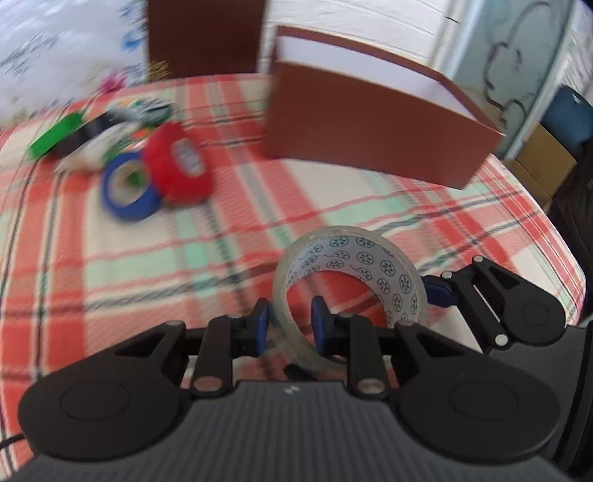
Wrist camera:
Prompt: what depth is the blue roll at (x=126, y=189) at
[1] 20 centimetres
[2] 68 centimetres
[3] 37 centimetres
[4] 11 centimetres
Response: [1]

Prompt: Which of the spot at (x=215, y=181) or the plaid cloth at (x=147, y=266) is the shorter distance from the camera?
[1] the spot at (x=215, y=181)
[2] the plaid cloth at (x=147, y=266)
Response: [2]

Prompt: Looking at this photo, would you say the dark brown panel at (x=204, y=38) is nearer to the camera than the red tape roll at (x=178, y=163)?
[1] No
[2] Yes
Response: [1]

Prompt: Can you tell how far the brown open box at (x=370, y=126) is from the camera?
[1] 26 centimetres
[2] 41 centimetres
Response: [1]

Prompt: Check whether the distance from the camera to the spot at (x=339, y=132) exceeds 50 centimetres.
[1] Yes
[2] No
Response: [2]

